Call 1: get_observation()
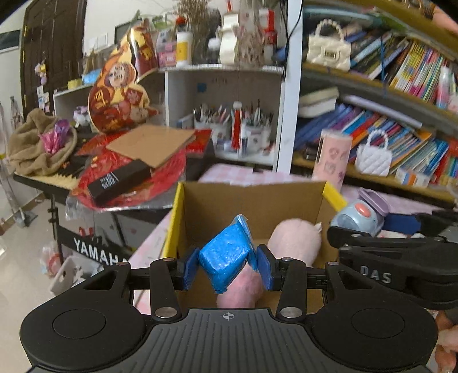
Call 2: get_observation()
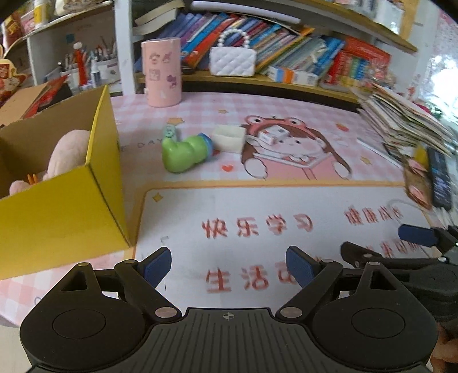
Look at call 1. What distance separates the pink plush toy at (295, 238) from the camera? The pink plush toy at (295, 238) sits about 282 mm away.
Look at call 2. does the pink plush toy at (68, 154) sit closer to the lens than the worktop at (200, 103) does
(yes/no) yes
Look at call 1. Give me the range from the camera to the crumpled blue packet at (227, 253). 140 mm or so.
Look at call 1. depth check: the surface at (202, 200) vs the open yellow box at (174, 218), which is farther I'd go with the surface at (202, 200).
